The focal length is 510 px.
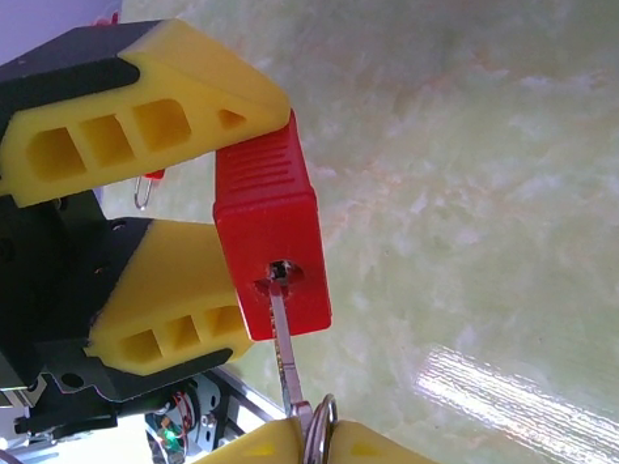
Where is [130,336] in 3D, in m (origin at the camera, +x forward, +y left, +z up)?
(0.133, 0.047, -0.028)

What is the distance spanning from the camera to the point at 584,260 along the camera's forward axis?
0.25 meters

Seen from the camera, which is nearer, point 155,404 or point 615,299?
point 615,299

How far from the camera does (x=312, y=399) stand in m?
0.38

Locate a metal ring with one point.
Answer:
[321, 439]

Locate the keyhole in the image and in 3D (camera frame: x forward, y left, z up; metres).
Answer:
(279, 277), at (0.108, 0.006, -0.010)

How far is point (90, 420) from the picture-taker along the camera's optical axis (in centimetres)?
44.5

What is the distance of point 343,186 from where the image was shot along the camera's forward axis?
14.26 inches

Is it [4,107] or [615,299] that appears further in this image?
[615,299]

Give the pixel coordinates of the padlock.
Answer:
(268, 218)

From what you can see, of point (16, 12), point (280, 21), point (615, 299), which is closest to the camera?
point (615, 299)

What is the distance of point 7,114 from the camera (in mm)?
98

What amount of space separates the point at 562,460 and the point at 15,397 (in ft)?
0.81

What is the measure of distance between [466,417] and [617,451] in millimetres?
77

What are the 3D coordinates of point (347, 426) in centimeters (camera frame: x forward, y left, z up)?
(8.8, -0.7, -3.4)

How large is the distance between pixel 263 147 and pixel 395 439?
0.27 metres

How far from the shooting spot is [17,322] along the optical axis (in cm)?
13.1

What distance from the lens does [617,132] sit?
0.791 ft

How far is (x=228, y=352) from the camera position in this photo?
143 mm

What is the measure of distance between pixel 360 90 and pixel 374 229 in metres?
0.10
